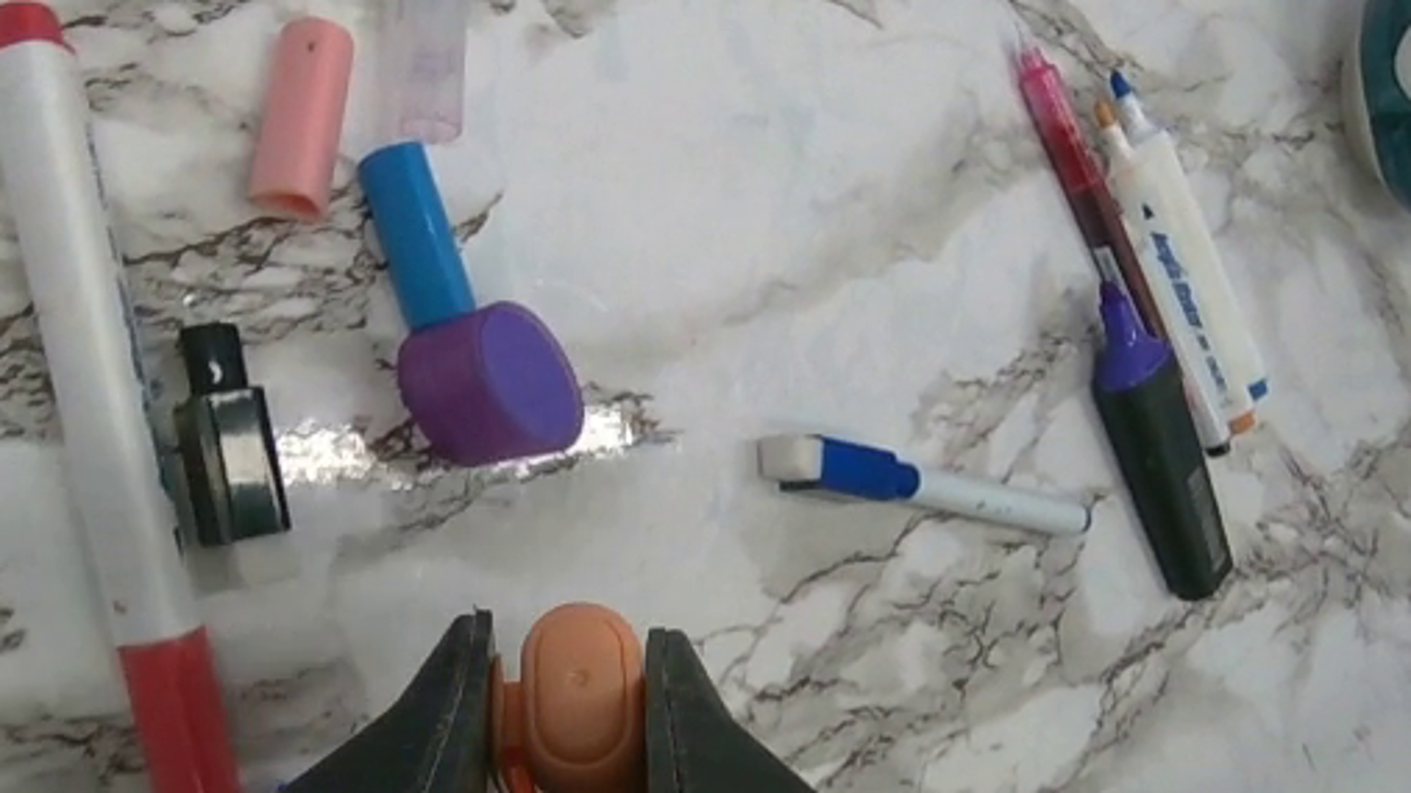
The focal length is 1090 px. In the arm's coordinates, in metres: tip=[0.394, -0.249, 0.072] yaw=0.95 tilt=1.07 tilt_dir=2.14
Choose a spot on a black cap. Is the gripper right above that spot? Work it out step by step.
Black cap: pixel (210, 346)
Where the gripper would land: (423, 639)
Error right in the picture ~ -0.041 m
Error up in the picture ~ 0.045 m
Picture right, in the arm's axes = (cos(yaw), sin(yaw)) = (cos(0.95), sin(0.95)) = (0.582, 0.813)
Picture up, in the arm's axes = (-sin(yaw), cos(yaw)) = (-0.813, 0.582)
Move = error right * picture right + error up * picture up = -0.041 * (0.582, 0.813) + 0.045 * (-0.813, 0.582) = (-0.060, -0.007) m
Target = tip + move = (0.394, -0.249) + (-0.060, -0.007) = (0.334, -0.256) m
Distance to move = sqrt((-0.060)**2 + (-0.007)**2) = 0.060 m
Lined up (within 0.02 m)? 0.060 >= 0.02, so no
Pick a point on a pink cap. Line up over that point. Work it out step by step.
Pink cap: pixel (315, 54)
Where the gripper would land: (423, 639)
Error right in the picture ~ -0.026 m
Error up in the picture ~ 0.095 m
Picture right, in the arm's axes = (cos(yaw), sin(yaw)) = (cos(0.95), sin(0.95)) = (0.582, 0.813)
Picture up, in the arm's axes = (-sin(yaw), cos(yaw)) = (-0.813, 0.582)
Move = error right * picture right + error up * picture up = -0.026 * (0.582, 0.813) + 0.095 * (-0.813, 0.582) = (-0.092, 0.034) m
Target = tip + move = (0.394, -0.249) + (-0.092, 0.034) = (0.302, -0.215) m
Distance to move = sqrt((-0.092)**2 + 0.034**2) = 0.098 m
Lined up before the move (within 0.02 m)? 0.098 >= 0.02, so no
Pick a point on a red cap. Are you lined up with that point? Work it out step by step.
Red cap: pixel (171, 683)
Where the gripper would land: (423, 639)
Error right in the picture ~ -0.044 m
Error up in the picture ~ -0.006 m
Picture right, in the arm's axes = (cos(yaw), sin(yaw)) = (cos(0.95), sin(0.95)) = (0.582, 0.813)
Picture up, in the arm's axes = (-sin(yaw), cos(yaw)) = (-0.813, 0.582)
Move = error right * picture right + error up * picture up = -0.044 * (0.582, 0.813) + (-0.006) * (-0.813, 0.582) = (-0.021, -0.039) m
Target = tip + move = (0.394, -0.249) + (-0.021, -0.039) = (0.373, -0.288) m
Distance to move = sqrt((-0.021)**2 + (-0.039)**2) = 0.044 m
Lined up (within 0.02 m)? 0.044 >= 0.02, so no
